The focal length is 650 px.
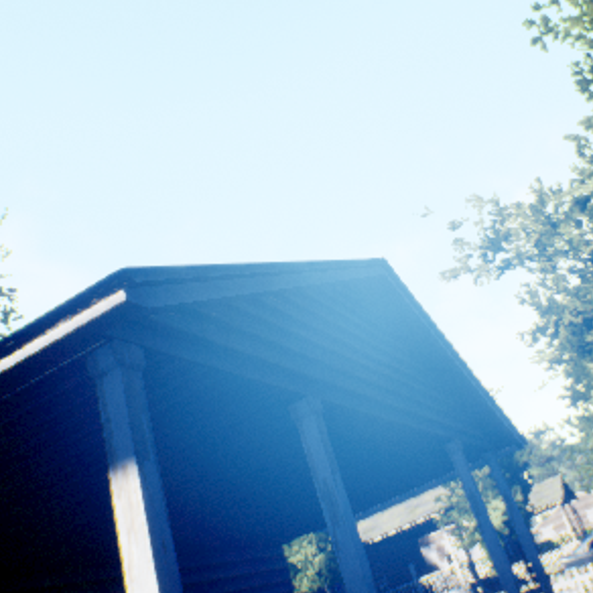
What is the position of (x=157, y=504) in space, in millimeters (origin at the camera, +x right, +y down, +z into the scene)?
(-763, 1161, 3834)

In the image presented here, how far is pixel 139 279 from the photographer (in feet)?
11.7

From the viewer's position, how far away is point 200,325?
514cm

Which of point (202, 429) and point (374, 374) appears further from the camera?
point (374, 374)

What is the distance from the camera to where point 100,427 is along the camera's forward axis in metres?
5.36

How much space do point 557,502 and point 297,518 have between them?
4999 centimetres

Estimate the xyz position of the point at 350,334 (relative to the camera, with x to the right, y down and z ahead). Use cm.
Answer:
(70, 47, 826)

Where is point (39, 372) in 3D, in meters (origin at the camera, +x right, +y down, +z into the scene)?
(-1.57, 0.46, 4.26)

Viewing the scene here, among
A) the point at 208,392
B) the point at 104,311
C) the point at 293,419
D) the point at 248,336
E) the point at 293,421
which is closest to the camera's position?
the point at 104,311

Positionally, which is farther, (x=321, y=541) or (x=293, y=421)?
(x=321, y=541)

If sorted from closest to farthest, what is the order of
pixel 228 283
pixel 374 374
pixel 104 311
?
pixel 104 311, pixel 228 283, pixel 374 374

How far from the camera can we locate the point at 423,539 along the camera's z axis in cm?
4983

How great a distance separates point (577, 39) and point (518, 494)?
16.3 m

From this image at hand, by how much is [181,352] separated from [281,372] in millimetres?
1442

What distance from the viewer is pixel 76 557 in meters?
9.07

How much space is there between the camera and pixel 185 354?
4789 mm

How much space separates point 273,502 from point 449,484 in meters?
11.8

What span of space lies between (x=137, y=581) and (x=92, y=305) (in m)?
1.47

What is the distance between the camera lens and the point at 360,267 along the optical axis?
7.98m

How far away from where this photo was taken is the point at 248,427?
6.52m

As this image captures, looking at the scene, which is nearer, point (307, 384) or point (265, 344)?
point (265, 344)

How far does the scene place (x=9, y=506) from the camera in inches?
251

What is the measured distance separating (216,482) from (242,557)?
5.71 metres
